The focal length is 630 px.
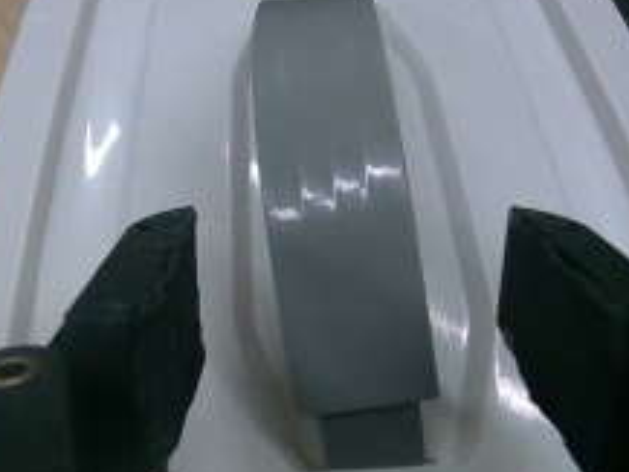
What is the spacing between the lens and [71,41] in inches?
8.21

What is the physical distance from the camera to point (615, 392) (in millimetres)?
73

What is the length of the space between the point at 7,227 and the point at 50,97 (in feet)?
0.16

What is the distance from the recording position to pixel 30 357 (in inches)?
2.67

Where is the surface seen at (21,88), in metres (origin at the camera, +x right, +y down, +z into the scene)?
(-0.095, -0.048, 0.200)

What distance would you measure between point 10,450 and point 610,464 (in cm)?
6.5

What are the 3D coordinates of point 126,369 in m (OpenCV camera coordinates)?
(-0.021, 0.015, 0.070)

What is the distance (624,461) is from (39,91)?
19.1cm

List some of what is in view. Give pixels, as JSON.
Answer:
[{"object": "grey handle", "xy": [340, 244]}, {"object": "lid", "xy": [120, 99]}]

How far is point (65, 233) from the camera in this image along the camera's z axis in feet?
0.60

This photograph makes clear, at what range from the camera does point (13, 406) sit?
6.1 centimetres

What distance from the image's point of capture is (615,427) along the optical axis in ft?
0.24

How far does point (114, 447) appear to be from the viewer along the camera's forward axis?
0.237ft

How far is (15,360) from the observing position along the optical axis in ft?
0.22
